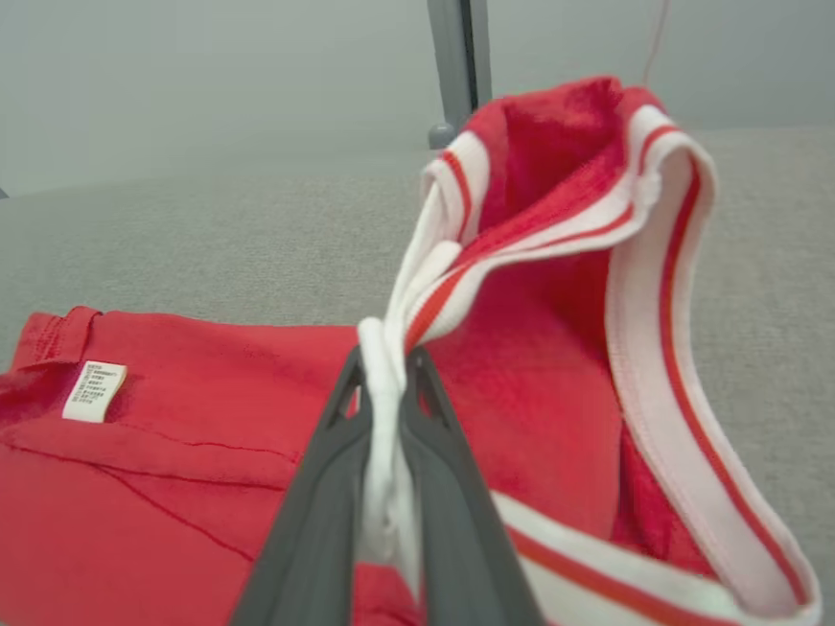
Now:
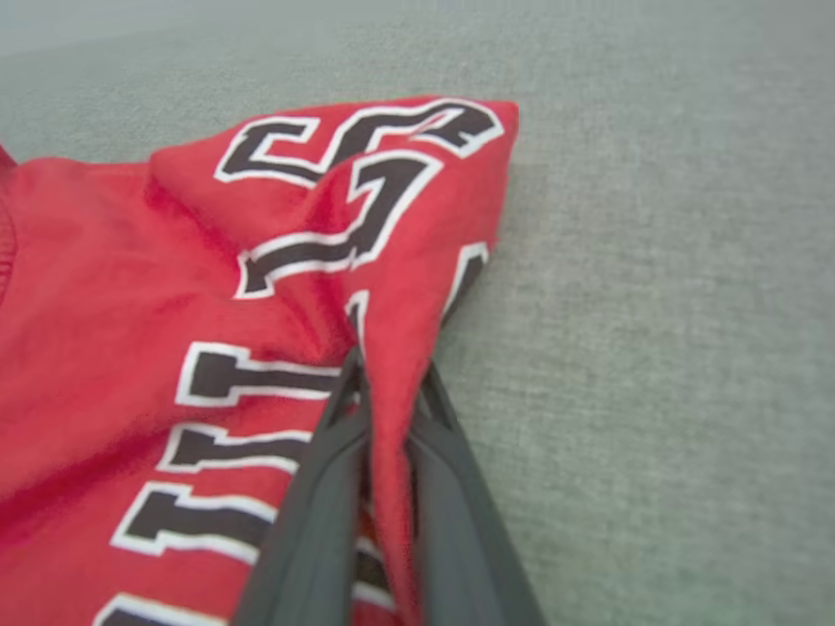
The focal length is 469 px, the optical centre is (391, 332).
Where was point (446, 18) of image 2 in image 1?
[349, 189]
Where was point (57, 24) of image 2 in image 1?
[59, 148]
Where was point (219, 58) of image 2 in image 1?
[200, 219]
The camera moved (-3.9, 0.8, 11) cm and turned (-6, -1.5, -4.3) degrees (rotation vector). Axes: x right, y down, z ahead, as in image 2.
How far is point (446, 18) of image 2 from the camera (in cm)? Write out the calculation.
Same point in image 1: (349, 189)
Lens distortion: small
Without the rotation = (349, 189) rotated by (6, 1.5, 4.3) degrees = (373, 131)
Disparity in y = 131 - 18 = 113 px
Pixels from centre = 131 - 332 = -201 px
Depth = (focal length · move down - pixels from centre · move ahead) / disparity = (469 · 0.8 - (-201) · 11) / 113 = (375.2 - (-2211)) / 113 = 2586.2 / 113 = 22.9 cm
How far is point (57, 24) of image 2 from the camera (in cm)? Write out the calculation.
Same point in image 1: (59, 148)
Lens distortion: too large to triangulate
Estimated depth ≈ 68.3 cm
